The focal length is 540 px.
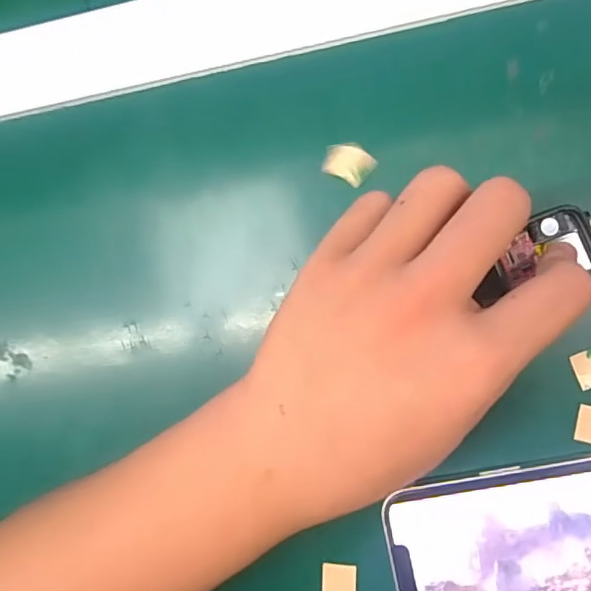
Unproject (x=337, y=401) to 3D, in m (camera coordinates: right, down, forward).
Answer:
(0.014, 0.034, 0.173)

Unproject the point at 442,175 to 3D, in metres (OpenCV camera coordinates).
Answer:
(0.051, -0.041, 0.184)

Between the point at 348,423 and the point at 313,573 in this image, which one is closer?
the point at 348,423

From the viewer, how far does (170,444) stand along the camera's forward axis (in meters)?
0.209

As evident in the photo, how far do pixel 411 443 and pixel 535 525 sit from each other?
0.087 metres

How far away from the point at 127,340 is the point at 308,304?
116 millimetres

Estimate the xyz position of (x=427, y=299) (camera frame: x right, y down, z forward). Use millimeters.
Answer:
(40, 1, 162)

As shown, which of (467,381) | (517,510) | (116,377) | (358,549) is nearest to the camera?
(467,381)

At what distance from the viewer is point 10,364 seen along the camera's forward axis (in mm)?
284

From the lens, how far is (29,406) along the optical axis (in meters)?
0.280

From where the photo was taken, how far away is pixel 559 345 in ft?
0.700

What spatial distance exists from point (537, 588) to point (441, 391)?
0.115m

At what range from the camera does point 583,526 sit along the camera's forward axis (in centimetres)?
20.5

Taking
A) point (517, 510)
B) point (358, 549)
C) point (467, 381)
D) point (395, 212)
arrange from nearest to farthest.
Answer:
1. point (467, 381)
2. point (395, 212)
3. point (517, 510)
4. point (358, 549)

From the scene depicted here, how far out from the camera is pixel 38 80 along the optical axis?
0.897 m

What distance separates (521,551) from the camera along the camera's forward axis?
0.211m

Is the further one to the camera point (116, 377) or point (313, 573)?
point (116, 377)

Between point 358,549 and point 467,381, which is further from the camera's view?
point 358,549

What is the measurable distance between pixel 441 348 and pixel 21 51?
0.914 metres

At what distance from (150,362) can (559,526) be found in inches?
7.60

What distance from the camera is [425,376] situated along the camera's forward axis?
16.3 centimetres

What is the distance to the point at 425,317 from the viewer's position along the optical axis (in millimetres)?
161

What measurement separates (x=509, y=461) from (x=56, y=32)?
94.5cm
